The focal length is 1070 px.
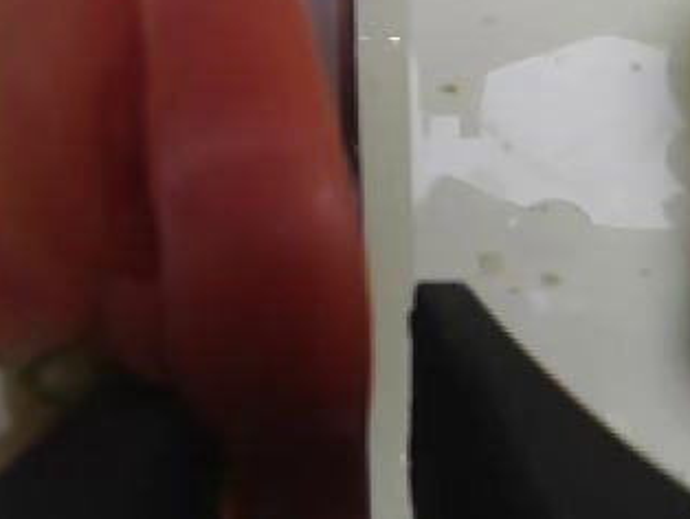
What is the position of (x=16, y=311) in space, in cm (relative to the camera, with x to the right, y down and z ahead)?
(-3.2, 0.5, 10.5)

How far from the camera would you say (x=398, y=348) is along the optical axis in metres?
0.181

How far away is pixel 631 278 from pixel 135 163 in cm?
9.6

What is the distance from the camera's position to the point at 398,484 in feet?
0.632

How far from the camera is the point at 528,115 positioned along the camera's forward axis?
0.529ft

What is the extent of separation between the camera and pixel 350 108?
0.161 m

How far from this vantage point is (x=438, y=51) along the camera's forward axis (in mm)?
157

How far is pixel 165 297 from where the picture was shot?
0.094 meters

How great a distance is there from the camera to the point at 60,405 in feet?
0.375

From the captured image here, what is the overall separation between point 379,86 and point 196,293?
76 mm

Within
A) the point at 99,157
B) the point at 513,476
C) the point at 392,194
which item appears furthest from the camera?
the point at 392,194

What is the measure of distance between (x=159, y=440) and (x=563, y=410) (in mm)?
33

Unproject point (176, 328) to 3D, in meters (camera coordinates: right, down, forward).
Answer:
(-0.014, 0.006, 0.094)

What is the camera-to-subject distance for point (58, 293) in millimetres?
105

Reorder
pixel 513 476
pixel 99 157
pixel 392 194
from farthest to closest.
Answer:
pixel 392 194 → pixel 99 157 → pixel 513 476

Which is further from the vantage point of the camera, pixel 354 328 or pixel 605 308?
pixel 605 308

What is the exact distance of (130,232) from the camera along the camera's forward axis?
10.5 cm

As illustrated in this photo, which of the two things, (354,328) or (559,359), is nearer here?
(354,328)

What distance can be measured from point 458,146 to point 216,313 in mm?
80

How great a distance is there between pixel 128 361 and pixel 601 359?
0.103 meters

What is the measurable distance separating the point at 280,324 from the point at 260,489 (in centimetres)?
2.0

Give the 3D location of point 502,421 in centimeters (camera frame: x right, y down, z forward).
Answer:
(1.3, 1.3, 8.9)

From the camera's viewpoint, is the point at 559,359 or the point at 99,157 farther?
the point at 559,359
